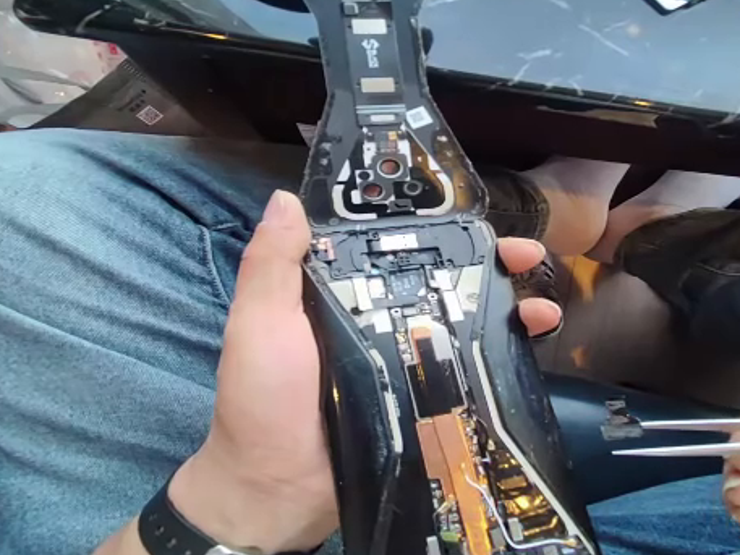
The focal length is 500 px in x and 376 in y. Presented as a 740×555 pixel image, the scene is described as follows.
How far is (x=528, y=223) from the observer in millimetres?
433

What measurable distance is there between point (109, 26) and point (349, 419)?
0.239m

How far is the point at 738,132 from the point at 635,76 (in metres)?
0.062

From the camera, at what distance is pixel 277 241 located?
6.90 inches

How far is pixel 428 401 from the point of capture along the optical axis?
6.72 inches

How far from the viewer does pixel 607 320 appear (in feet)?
2.597

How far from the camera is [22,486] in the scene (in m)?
0.249

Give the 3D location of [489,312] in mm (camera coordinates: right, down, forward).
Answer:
(44, 17, 180)

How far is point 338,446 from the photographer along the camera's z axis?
166 mm

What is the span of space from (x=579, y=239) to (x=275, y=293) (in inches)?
14.94

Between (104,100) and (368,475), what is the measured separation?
70.8cm

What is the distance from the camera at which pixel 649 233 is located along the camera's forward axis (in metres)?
0.416

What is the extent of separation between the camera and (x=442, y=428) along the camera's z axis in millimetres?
168

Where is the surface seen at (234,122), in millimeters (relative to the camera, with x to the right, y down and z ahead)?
(-83, -130, 321)

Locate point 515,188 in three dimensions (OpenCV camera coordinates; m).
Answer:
(0.129, -0.103, 0.422)

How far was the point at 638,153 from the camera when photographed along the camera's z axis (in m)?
0.421
